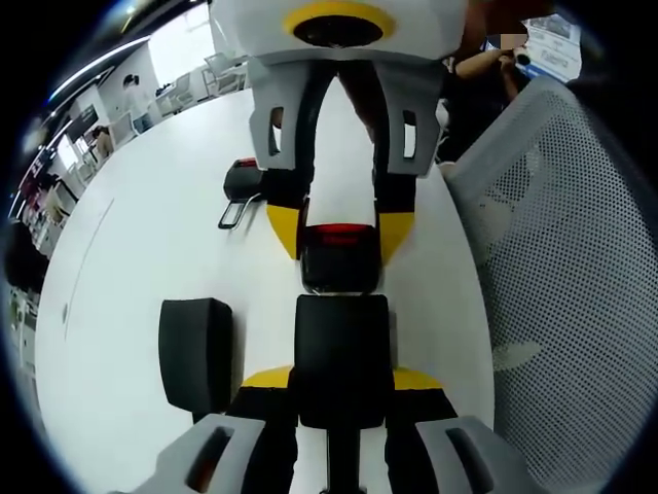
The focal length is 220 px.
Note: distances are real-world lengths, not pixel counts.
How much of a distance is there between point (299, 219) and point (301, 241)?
18 mm

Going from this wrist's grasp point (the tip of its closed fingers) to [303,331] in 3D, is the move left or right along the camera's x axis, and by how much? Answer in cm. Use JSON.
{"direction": "left", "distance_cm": 2.1}

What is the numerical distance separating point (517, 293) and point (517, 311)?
0.015m

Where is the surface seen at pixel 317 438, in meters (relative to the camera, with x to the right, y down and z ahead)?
(-0.013, 0.110, 0.103)

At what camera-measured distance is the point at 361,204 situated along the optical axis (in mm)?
191

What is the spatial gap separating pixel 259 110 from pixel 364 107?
2.40 inches

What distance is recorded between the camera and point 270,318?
0.469 feet

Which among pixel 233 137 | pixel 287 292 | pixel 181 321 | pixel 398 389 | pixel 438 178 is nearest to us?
pixel 398 389

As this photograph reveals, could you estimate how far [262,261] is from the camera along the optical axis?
0.536 feet

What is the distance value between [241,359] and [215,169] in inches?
8.94

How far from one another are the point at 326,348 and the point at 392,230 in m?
0.083

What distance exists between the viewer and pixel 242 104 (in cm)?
35.9

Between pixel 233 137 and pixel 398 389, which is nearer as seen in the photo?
pixel 398 389

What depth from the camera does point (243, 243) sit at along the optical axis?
0.563 ft

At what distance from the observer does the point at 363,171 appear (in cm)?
21.4

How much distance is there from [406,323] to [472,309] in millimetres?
58

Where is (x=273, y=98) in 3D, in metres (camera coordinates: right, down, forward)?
(-0.034, -0.085, 0.087)

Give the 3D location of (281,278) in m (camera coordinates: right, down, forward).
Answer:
(-0.042, 0.012, 0.157)

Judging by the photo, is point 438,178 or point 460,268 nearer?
point 460,268

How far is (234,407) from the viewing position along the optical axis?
62 mm

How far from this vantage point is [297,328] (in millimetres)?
110

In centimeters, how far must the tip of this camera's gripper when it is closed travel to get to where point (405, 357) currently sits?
4.4

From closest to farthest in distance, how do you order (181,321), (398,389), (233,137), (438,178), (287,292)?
1. (398,389)
2. (181,321)
3. (287,292)
4. (438,178)
5. (233,137)

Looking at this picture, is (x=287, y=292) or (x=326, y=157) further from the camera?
(x=326, y=157)

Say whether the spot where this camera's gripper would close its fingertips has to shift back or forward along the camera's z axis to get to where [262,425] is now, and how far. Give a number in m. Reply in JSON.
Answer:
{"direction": "back", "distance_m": 0.061}

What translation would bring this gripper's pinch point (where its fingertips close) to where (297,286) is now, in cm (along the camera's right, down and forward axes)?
(-3.3, -4.1, 3.8)

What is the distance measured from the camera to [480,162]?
181 millimetres
